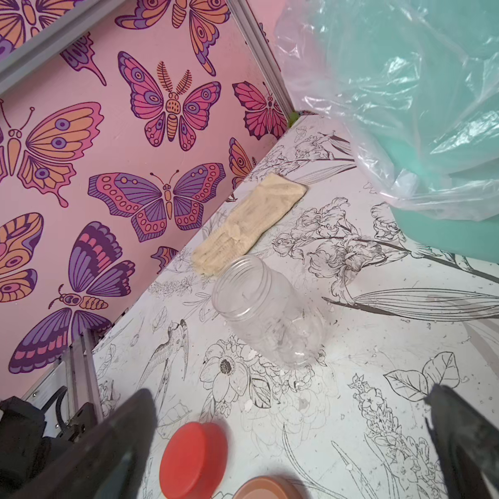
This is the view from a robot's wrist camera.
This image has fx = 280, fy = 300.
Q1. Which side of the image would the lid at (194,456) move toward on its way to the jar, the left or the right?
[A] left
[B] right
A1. B

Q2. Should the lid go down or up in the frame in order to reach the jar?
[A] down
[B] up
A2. B

